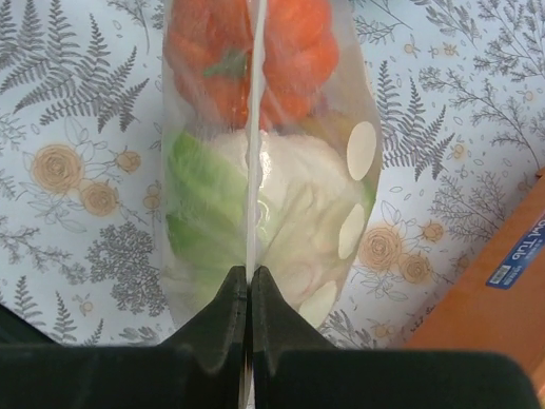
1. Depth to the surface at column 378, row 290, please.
Approximately 38.7 centimeters.
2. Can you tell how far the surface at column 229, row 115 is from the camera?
Around 15.6 centimeters.
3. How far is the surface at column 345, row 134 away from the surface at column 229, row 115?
The distance is about 4.5 centimeters.
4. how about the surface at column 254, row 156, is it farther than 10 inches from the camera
Nope.
